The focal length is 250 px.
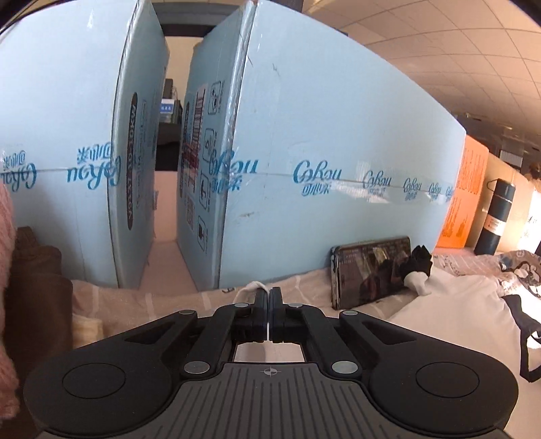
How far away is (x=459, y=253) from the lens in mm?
491

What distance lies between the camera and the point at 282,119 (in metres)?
0.17

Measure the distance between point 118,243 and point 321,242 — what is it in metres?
0.18

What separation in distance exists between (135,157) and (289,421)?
22.8cm

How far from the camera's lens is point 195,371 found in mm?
58

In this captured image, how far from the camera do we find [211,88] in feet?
0.59

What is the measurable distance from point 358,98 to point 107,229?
24.2cm

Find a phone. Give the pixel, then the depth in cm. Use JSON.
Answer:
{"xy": [368, 274], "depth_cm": 27.6}

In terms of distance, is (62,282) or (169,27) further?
(169,27)

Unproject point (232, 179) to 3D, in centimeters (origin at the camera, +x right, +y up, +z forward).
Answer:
(-2.8, 3.7, 17.5)

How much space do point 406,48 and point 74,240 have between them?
4161mm

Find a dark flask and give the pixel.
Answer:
(496, 216)

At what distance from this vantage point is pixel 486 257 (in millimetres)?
481

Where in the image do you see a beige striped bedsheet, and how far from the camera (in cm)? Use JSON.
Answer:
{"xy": [135, 297], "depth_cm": 17.1}

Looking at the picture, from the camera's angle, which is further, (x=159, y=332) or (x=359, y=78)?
(x=359, y=78)

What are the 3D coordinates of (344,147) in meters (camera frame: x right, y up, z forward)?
(0.066, 0.078, 0.215)

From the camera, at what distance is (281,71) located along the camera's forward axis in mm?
158

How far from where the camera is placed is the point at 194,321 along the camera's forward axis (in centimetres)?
9.0

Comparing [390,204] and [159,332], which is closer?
[159,332]

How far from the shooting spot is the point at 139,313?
0.518 feet

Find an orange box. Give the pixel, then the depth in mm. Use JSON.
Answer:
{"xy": [463, 195], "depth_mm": 483}
